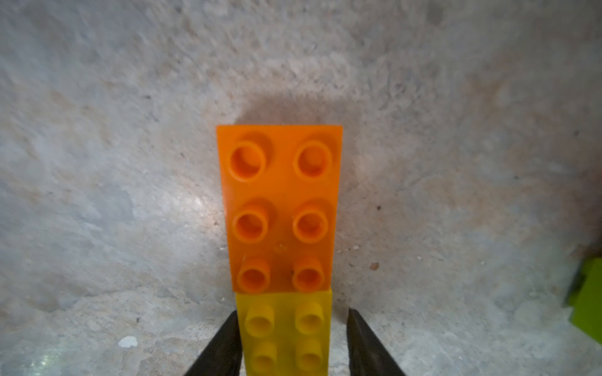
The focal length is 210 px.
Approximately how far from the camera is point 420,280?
93 millimetres

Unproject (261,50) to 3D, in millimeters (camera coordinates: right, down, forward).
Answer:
(-9, -43, 66)

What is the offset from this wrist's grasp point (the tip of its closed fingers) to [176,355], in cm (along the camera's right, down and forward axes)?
(-5.7, 2.0, 0.7)

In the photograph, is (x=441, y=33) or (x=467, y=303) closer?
(x=441, y=33)

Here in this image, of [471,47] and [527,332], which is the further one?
[527,332]

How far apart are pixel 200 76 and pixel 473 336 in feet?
0.526

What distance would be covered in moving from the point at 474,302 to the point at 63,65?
18.1cm

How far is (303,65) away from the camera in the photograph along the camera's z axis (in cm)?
6.8

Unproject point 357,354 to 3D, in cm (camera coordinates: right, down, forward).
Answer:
(2.5, 5.5, 7.9)

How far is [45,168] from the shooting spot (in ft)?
0.250

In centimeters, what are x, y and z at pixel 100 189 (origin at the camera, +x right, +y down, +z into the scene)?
(-7.1, -0.4, 7.9)

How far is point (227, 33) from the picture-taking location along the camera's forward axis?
2.55 inches

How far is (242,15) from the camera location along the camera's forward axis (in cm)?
6.3

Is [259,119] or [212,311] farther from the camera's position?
[212,311]

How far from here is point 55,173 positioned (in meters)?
0.077

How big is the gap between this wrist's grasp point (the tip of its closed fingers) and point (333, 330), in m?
0.021

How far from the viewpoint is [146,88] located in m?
0.069

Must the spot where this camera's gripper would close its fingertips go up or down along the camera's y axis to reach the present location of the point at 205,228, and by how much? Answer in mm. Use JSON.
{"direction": "up", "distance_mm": 40}

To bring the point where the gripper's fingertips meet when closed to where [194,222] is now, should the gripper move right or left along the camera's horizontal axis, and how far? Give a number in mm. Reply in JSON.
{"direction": "left", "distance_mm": 38}

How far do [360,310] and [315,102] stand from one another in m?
0.086

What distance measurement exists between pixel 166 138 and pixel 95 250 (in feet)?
0.178

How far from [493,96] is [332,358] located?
12.2 centimetres

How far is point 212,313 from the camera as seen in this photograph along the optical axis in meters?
0.095

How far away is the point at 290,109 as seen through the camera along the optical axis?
0.071 meters
